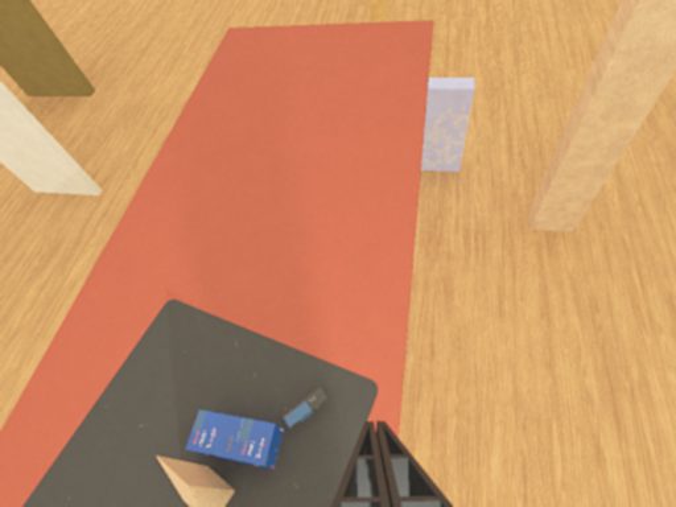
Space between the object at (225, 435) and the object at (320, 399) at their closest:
9 millimeters
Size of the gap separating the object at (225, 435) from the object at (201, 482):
13 millimeters
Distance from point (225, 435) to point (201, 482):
69 millimeters
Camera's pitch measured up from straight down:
33°
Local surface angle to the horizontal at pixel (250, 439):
0°
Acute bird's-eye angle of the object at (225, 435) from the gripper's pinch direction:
11°
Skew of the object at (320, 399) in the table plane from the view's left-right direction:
36°
